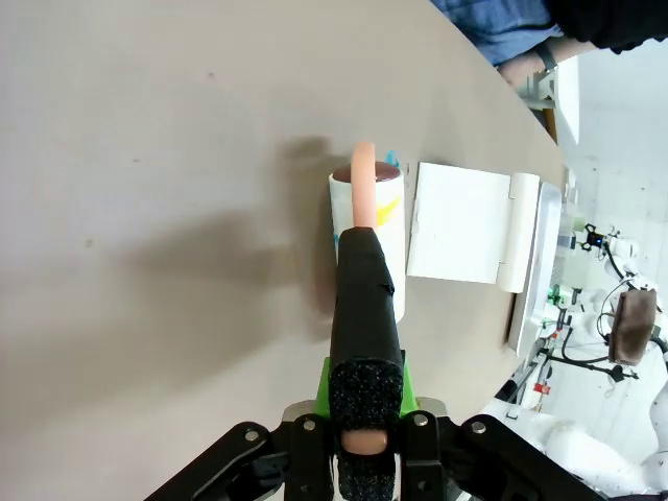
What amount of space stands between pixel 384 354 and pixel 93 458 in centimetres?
16.5

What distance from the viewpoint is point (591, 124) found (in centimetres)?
279.6

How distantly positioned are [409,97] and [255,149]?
165 mm

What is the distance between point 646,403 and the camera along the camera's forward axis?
247.6 cm

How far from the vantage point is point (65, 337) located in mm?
135

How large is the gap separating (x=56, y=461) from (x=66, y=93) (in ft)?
0.561

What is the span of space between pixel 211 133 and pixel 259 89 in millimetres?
39

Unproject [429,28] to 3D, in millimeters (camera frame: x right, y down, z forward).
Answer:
(90, -215, 305)

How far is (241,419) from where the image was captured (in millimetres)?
220

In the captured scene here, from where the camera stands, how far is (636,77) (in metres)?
2.123

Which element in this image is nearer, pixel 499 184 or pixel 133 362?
pixel 133 362

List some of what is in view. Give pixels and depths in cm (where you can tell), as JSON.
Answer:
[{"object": "tiny blue scrap", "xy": [391, 159]}, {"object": "roll", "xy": [383, 224]}, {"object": "white folded stand", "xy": [459, 221], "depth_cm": 32.2}]

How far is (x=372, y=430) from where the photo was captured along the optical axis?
0.096m

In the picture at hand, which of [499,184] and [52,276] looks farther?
[499,184]

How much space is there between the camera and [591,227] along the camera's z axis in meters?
1.787

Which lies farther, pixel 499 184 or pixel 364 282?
pixel 499 184

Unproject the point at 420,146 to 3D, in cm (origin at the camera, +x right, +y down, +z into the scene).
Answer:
(7.6, -9.7, 32.0)

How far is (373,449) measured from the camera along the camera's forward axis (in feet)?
0.315
